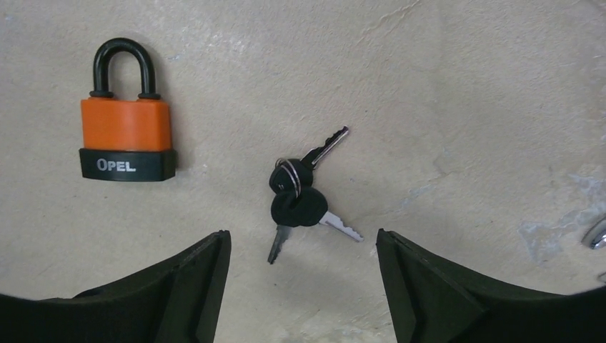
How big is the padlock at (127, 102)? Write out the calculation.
Real span ≈ 7.2 cm
Edges: (127, 38), (127, 181)
Span in pixels = 181 − 38 = 143 px
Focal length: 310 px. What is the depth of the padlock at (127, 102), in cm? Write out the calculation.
Depth = focal length × real span ÷ span in pixels = 310 × 7.2 ÷ 143 = 15.6 cm
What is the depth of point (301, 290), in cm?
19.9
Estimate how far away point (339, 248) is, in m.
0.189
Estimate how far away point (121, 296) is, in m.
0.068
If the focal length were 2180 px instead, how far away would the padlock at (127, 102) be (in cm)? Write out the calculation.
Depth = focal length × real span ÷ span in pixels = 2180 × 7.2 ÷ 143 = 109.8 cm
